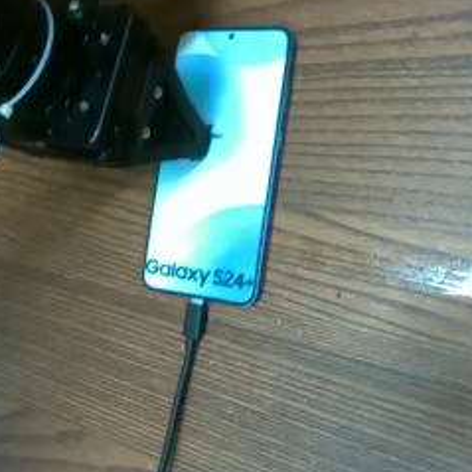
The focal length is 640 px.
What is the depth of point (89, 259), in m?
0.412
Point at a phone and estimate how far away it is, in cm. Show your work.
Location: (234, 62)
Opposite edges: (199, 297), (239, 28)
Apparent size = √((239 − 199)² + (297 − 28)²) = 272 px
Real size ≈ 15.8 cm
Depth = focal length × real size / apparent size = 640 × 15.8 / 272 = 37.2 cm
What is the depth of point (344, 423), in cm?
33.9
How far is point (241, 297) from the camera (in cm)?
35.8
